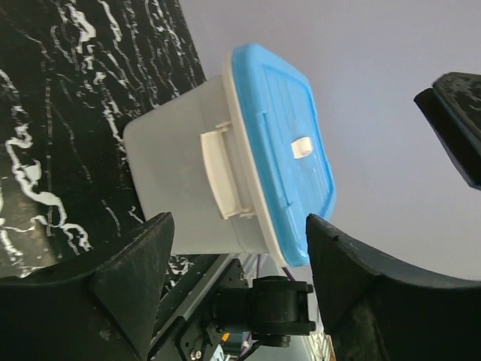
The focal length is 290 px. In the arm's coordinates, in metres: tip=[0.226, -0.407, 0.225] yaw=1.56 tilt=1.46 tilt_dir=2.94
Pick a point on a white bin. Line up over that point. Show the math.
White bin: at (199, 169)
Spot straight below the gripper: (15, 262)
Gap right in the image ≈ 0.090 m
Gap up in the image ≈ 0.105 m
Image right, in the arm's axes = (cos(yaw), sin(yaw)) = (cos(1.56), sin(1.56)) = (0.011, 1.000)
Image up, in the arm's axes = (-sin(yaw), cos(yaw)) = (-1.000, 0.011)
Move = gap right × image right + gap up × image up = 0.090 × (0.011, 1.000) + 0.105 × (-1.000, 0.011) = (-0.104, 0.091) m
Target = tip + move = (0.226, -0.407) + (-0.104, 0.091) = (0.122, -0.316) m
Distance to move = √((-0.104)² + 0.091²) = 0.138 m
Lined up before moving (within 0.02 m)? 0.138 ≥ 0.02, so no
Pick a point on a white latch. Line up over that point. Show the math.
White latch: at (303, 148)
Spot straight below the gripper: (15, 262)
Gap right in the image ≈ 0.219 m
Gap up in the image ≈ 0.184 m
Image right, in the arm's axes = (cos(yaw), sin(yaw)) = (cos(1.56), sin(1.56)) = (0.011, 1.000)
Image up, in the arm's axes = (-sin(yaw), cos(yaw)) = (-1.000, 0.011)
Move = gap right × image right + gap up × image up = 0.219 × (0.011, 1.000) + 0.184 × (-1.000, 0.011) = (-0.182, 0.221) m
Target = tip + move = (0.226, -0.407) + (-0.182, 0.221) = (0.044, -0.186) m
Distance to move = √((-0.182)² + 0.221²) = 0.286 m
Lined up before moving (within 0.02 m)? 0.286 ≥ 0.02, so no
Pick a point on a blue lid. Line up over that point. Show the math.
Blue lid: at (294, 114)
Spot straight below the gripper: (15, 262)
Gap right in the image ≈ 0.200 m
Gap up in the image ≈ 0.232 m
Image right, in the arm's axes = (cos(yaw), sin(yaw)) = (cos(1.56), sin(1.56)) = (0.011, 1.000)
Image up, in the arm's axes = (-sin(yaw), cos(yaw)) = (-1.000, 0.011)
Move = gap right × image right + gap up × image up = 0.200 × (0.011, 1.000) + 0.232 × (-1.000, 0.011) = (-0.230, 0.203) m
Target = tip + move = (0.226, -0.407) + (-0.230, 0.203) = (-0.004, -0.204) m
Distance to move = √((-0.230)² + 0.203²) = 0.307 m
Lined up before moving (within 0.02 m)? 0.307 ≥ 0.02, so no
